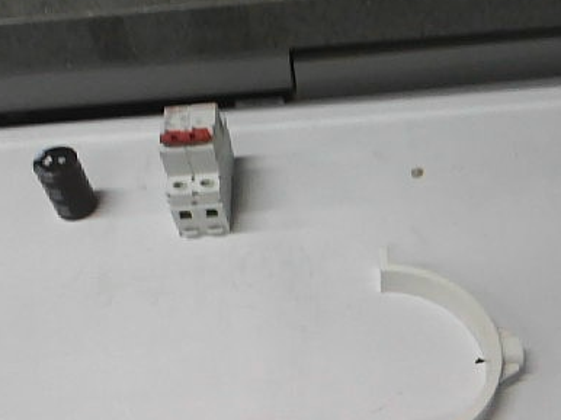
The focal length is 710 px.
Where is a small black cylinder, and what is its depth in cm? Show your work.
Position in the image: (58, 169)
Edges: (48, 149), (82, 216)
Size in pixels = √((82 - 48)² + (216 - 149)²) = 75 px
Actual size ≈ 5.0 cm
Distance from the camera = focal length · actual size / size in pixels = 710 · 5.0 / 75 = 47.3 cm
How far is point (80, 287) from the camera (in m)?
0.47
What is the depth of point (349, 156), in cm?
52.0
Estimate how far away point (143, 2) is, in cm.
49.9
